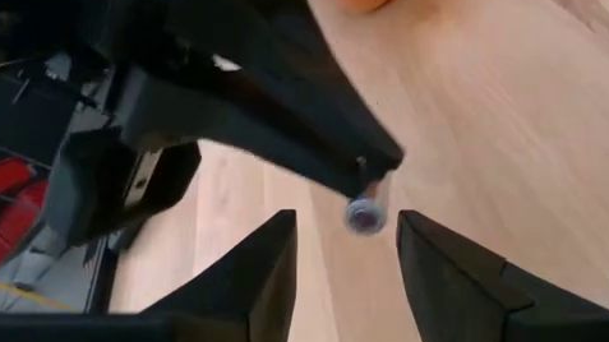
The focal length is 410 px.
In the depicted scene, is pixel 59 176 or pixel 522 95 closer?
pixel 59 176

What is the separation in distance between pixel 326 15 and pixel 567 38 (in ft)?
0.780

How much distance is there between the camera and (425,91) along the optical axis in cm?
25.4

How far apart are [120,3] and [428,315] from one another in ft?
0.385

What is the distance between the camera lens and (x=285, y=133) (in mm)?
131

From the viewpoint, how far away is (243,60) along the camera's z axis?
12.8 cm

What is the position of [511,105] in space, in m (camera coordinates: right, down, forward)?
(0.106, -0.034, 0.206)

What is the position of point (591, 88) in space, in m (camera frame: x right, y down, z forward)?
(0.130, -0.037, 0.180)

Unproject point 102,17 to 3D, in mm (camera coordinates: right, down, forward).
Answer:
(-60, -46, 123)

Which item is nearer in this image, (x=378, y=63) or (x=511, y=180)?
(x=511, y=180)

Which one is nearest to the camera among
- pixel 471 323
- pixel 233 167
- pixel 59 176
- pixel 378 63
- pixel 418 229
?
pixel 471 323

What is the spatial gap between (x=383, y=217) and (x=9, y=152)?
443.0cm

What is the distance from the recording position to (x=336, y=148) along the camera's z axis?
132 mm

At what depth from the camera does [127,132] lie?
0.446ft

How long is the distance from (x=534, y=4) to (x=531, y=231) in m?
0.131

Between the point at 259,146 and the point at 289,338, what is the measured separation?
0.521 feet

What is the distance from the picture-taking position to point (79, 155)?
0.477 feet

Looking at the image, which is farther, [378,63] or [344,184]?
[378,63]

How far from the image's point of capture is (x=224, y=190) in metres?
0.390

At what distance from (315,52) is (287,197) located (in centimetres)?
18.5

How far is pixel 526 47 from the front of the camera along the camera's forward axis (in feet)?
0.700

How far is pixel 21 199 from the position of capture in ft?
11.831

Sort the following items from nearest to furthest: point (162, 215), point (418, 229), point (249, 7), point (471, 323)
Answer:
point (471, 323)
point (418, 229)
point (249, 7)
point (162, 215)
